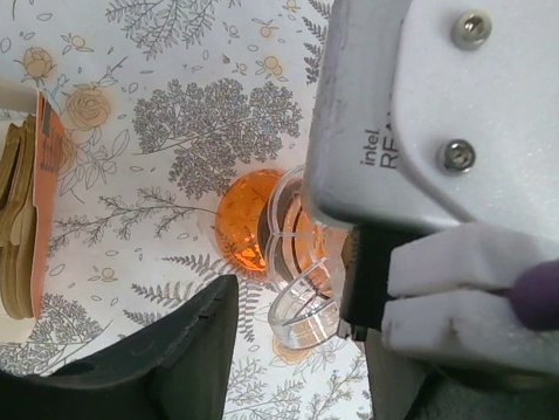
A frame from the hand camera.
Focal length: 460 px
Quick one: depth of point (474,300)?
about 5.1 centimetres
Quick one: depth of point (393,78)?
about 6.8 centimetres
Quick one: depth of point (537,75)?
about 6.7 centimetres
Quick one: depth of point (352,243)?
about 7.3 centimetres
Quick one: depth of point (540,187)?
about 6.5 centimetres
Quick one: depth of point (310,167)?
about 7.0 centimetres
